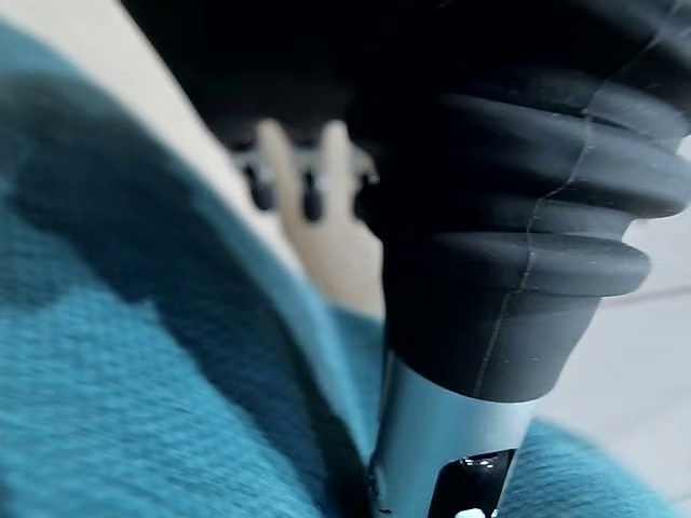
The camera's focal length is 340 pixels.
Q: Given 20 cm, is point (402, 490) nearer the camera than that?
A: yes
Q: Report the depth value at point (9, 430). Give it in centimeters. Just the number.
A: 5.8
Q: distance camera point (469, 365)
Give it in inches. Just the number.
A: 2.6
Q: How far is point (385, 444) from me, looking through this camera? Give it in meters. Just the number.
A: 0.081
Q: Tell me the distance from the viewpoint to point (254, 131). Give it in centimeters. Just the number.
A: 10.7
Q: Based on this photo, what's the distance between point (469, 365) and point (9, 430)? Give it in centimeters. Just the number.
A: 8.3
